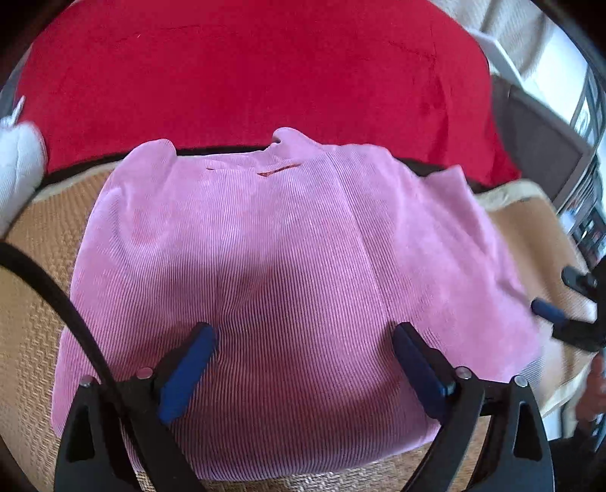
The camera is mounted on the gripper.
front-most of pixel (x=204, y=259), pixel (x=254, y=360)	Pixel (x=254, y=360).
the pink ribbed garment @ (x=273, y=273) depth (from camera)	12.4 centimeters.
pixel (x=344, y=397) or pixel (x=369, y=272) farther away	Pixel (x=369, y=272).
